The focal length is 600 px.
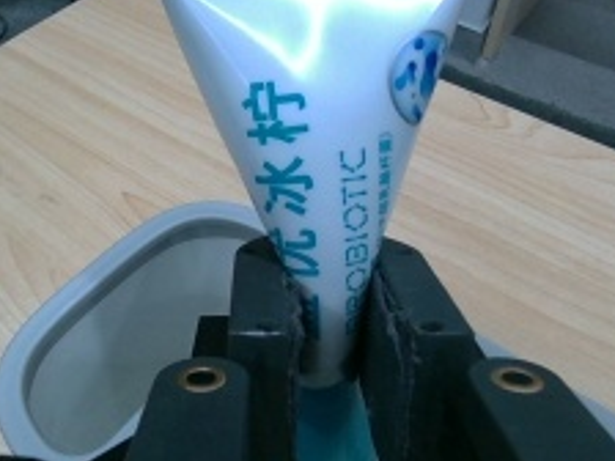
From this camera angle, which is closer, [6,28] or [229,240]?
[229,240]

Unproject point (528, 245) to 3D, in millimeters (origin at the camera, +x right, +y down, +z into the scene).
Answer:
(106, 7, 294)

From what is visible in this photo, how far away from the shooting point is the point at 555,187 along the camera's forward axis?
319 millimetres

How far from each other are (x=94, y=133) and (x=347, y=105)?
11.31 inches

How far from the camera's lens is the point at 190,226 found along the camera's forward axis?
0.148 metres

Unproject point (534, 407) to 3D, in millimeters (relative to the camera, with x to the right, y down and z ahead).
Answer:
(24, 19, 65)

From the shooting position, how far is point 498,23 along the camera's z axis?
4.392 feet

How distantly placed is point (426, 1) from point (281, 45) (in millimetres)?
19

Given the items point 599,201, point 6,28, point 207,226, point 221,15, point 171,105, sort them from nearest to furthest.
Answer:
1. point 221,15
2. point 207,226
3. point 599,201
4. point 171,105
5. point 6,28

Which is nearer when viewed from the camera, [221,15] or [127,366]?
[221,15]

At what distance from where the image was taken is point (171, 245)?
150 millimetres

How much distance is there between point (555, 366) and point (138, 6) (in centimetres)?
34.8

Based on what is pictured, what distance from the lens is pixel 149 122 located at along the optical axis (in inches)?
13.38

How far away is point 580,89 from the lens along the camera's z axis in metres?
1.333

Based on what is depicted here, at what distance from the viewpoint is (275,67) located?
7.5 centimetres

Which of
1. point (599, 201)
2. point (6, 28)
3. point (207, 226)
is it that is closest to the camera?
point (207, 226)

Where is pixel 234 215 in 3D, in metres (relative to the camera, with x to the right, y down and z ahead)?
(-0.019, -0.004, 0.150)

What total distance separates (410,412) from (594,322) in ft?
0.730

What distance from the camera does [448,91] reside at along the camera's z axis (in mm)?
367

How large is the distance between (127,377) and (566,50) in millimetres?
1486

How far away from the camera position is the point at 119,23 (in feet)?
1.320

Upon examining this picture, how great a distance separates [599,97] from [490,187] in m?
1.161

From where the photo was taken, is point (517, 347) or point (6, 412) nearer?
point (6, 412)
